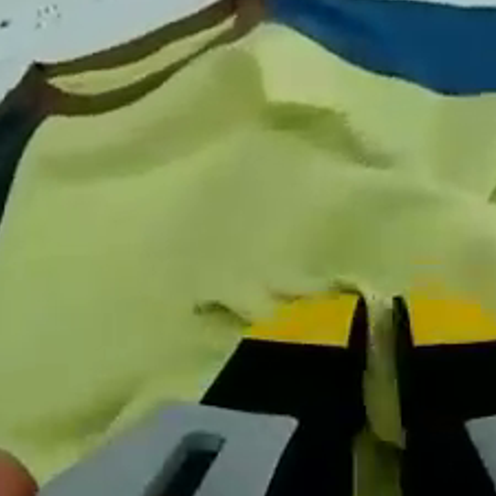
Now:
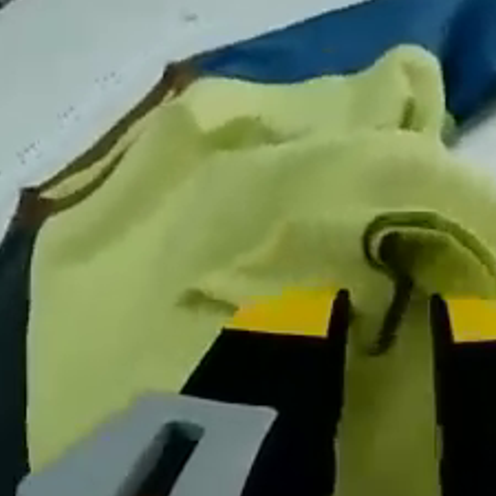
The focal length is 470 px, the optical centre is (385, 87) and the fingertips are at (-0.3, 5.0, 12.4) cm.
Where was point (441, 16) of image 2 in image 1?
out of view
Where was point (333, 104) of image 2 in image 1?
[415, 121]
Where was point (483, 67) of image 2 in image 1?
out of view
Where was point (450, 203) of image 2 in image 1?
out of view
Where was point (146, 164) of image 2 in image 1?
[186, 104]
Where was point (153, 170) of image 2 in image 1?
[191, 114]
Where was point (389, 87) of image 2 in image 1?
[491, 145]
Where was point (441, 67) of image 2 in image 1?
out of view
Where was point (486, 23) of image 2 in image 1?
out of view
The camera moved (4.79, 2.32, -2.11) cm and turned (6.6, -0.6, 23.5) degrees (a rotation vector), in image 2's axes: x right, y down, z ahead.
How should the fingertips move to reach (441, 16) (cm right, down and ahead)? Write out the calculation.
In image 1: out of view, so can't triangulate
Depth by eye ~ 25.2 cm
Right of the camera = (x - centre x) * depth / focal length = (441 - 385) * 25.2 / 470 = 3.0 cm
Down from the camera = (y - centre y) * depth / focal length = (16 - 87) * 25.2 / 470 = -3.8 cm
From the fingertips = (right, down, depth) - fingertips = (3.0, -3.8, 25.2) - (-0.3, 5.0, 12.4) = (3.3, -8.8, 12.8) cm
Between the fingers? no
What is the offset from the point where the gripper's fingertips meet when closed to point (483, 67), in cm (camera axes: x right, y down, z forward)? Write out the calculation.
In image 1: out of view, so can't triangulate
Depth by eye ~ 21.2 cm
Right of the camera = (x - centre x) * depth / focal length = (483 - 385) * 21.2 / 470 = 4.4 cm
Down from the camera = (y - centre y) * depth / focal length = (67 - 87) * 21.2 / 470 = -0.9 cm
From the fingertips = (right, down, depth) - fingertips = (4.4, -0.9, 21.2) - (-0.3, 5.0, 12.4) = (4.7, -5.9, 8.8) cm
Between the fingers? no
